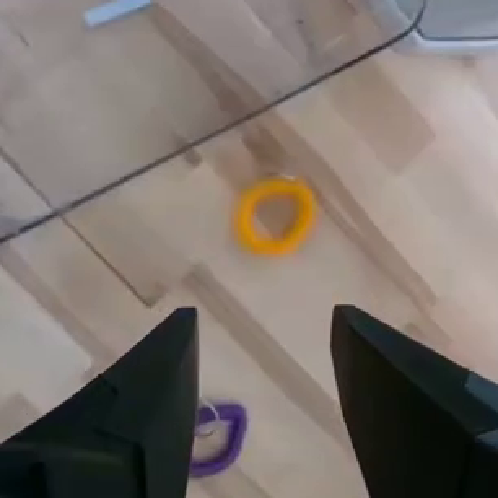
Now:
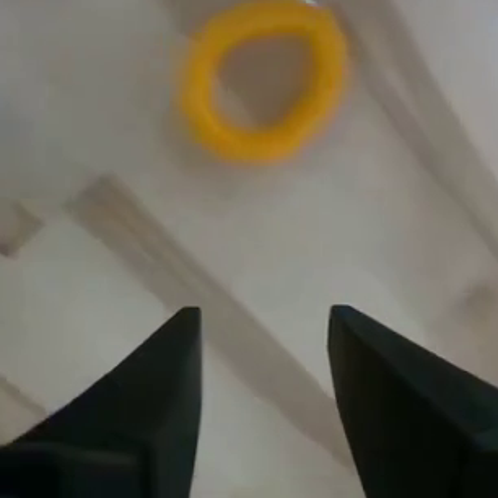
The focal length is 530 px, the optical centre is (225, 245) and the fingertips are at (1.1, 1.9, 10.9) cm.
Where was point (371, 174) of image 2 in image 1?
[337, 261]
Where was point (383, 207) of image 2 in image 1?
[346, 278]
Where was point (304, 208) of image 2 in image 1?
[302, 279]
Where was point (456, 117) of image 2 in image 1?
[379, 229]
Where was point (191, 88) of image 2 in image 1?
[240, 220]
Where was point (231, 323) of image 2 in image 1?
[268, 350]
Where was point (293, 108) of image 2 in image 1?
[292, 227]
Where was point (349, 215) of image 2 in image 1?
[327, 283]
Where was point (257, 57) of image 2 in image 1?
[272, 205]
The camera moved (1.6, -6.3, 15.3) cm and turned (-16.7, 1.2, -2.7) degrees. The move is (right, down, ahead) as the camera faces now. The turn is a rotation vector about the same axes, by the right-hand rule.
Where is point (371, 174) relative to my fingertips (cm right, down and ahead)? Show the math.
In image 1: (337, 261)
Lens distortion: small
Without the rotation = (337, 261) rotated by (16.7, -1.2, 2.7) degrees = (332, 109)
Shift in y = 109 − 174 = -65 px
Pixels from centre = 109 − 245 = -136 px
Depth = (focal length × move down − pixels from centre × move ahead) / shift = (530 × (-6.3) − (-136) × 15.3) / (-65) = (-3339 − (-2080.8)) / (-65) = -1258.2 / (-65) = 19.4 cm
Right of the camera = (x − centre x) × depth / focal length = (371 − 225) × 19.4 / 530 = 5.3 cm
Down from the camera = (y − centre y) × depth / focal length = (174 − 245) × 19.4 / 530 = -2.6 cm
From the fingertips = (right, down, depth) − fingertips = (5.3, -2.6, 19.4) − (1.1, 1.9, 10.9) = (4.2, -4.5, 8.5) cm
Between the fingers? no
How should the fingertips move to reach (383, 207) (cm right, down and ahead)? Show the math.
In image 1: (346, 278)
Lens distortion: small
Without the rotation = (346, 278) rotated by (16.7, -1.2, 2.7) degrees = (339, 127)
Shift in y = 127 − 207 = -80 px
Pixels from centre = 127 − 245 = -118 px
Depth = (focal length × move down − pixels from centre × move ahead) / shift = (530 × (-6.3) − (-118) × 15.3) / (-80) = (-3339 − (-1805.4)) / (-80) = -1533.6 / (-80) = 19.2 cm
Right of the camera = (x − centre x) × depth / focal length = (383 − 225) × 19.2 / 530 = 5.7 cm
Down from the camera = (y − centre y) × depth / focal length = (207 − 245) × 19.2 / 530 = -1.4 cm
From the fingertips = (right, down, depth) − fingertips = (5.7, -1.4, 19.2) − (1.1, 1.9, 10.9) = (4.6, -3.3, 8.3) cm
Between the fingers? no
